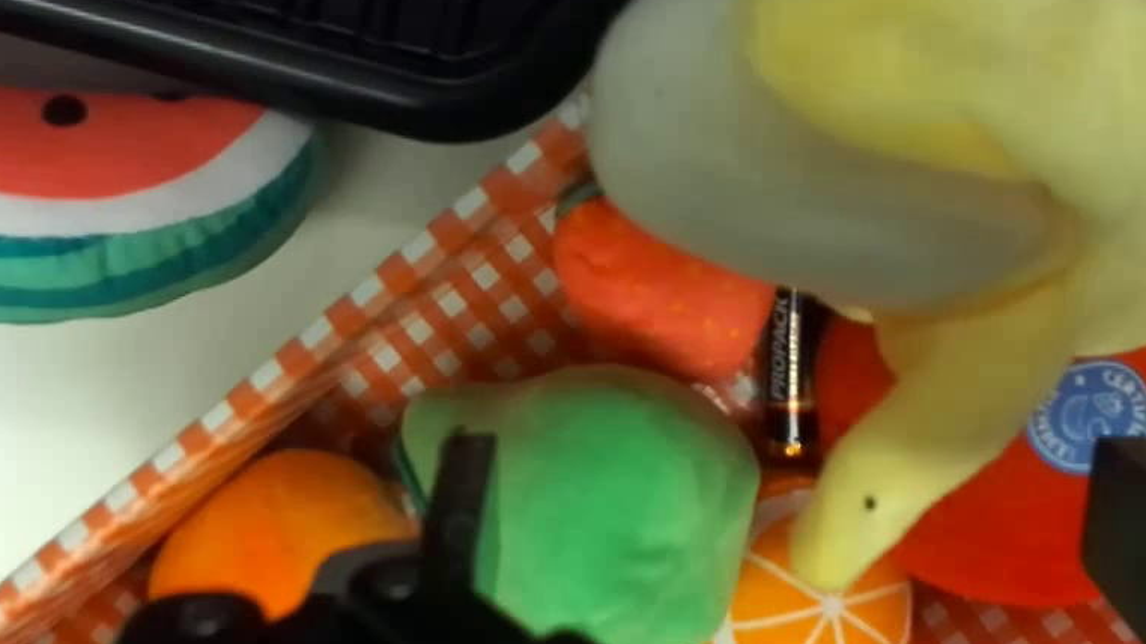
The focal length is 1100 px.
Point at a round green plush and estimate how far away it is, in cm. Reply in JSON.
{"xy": [626, 465], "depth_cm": 20.5}
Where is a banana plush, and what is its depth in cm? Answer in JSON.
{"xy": [934, 119], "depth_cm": 12.5}
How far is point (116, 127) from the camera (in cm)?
22.3
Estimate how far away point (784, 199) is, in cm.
13.9
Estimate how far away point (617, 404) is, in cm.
21.0
